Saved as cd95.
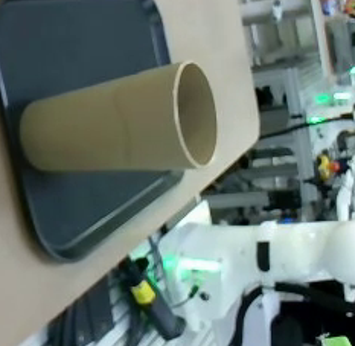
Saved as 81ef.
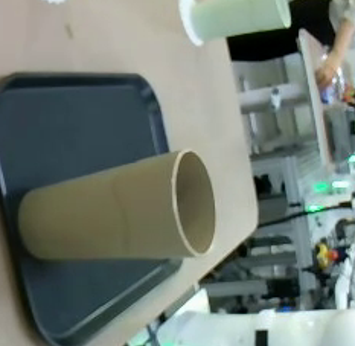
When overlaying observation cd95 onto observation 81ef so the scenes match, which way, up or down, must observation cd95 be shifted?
Down.
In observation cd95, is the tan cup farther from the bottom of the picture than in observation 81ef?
Yes.
